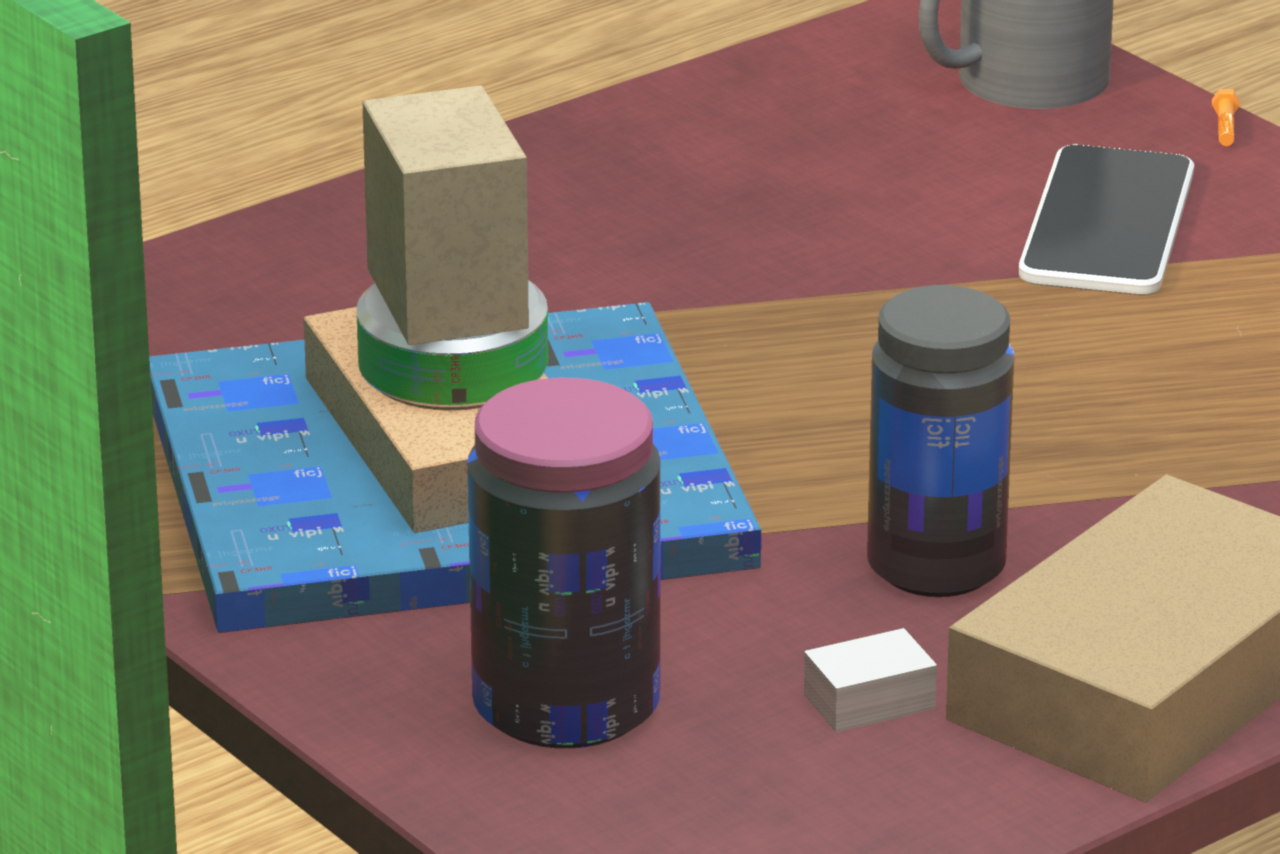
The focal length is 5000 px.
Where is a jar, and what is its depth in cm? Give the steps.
Position in the image: (940, 441)
Edge pixels: (933, 596), (946, 285)
Span in pixels = sqrt((946 - 933)^2 + (596 - 285)^2) = 311 px
Actual span: about 13.5 cm
Depth = focal length * actual span / span in pixels = 5000 * 13.5 / 311 = 217.0 cm
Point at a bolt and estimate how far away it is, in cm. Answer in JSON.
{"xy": [1226, 114], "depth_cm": 256.8}
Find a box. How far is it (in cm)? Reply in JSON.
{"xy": [1130, 641], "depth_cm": 205.2}
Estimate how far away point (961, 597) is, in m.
2.172
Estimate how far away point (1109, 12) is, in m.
2.596
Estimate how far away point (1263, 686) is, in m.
2.083
